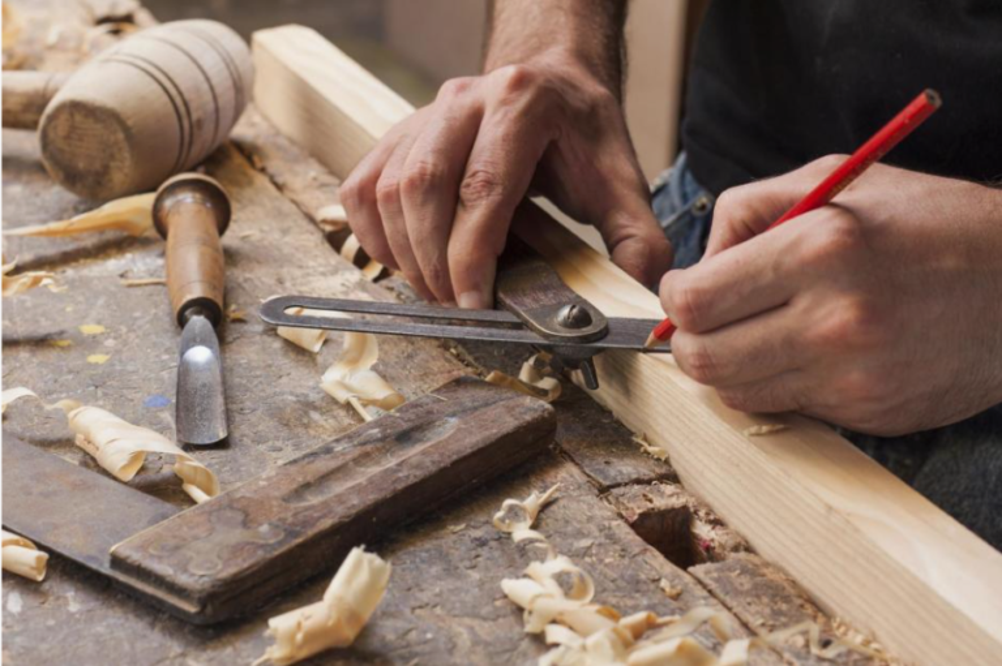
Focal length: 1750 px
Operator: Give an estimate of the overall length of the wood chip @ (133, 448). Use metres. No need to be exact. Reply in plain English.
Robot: 0.07m.
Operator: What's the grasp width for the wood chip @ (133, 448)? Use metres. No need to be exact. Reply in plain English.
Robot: Roughly 0.02m.
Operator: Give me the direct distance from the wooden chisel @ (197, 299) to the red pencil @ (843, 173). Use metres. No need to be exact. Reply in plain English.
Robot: 0.30m
